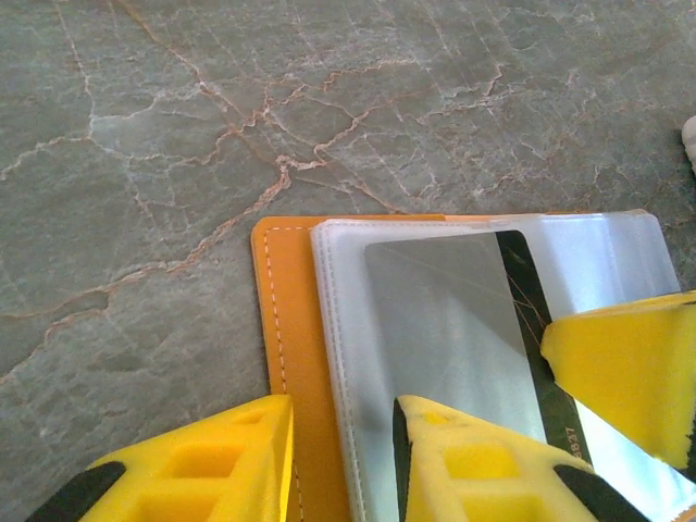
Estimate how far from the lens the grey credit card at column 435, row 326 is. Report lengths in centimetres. 11.1 cm
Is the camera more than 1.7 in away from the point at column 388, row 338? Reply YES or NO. YES
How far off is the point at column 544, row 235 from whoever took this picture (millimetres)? 138 mm
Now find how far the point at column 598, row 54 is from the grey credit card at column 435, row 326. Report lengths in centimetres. 17.8 cm
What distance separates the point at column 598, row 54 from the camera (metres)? 0.203 m
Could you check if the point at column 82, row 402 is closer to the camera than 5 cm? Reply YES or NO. NO
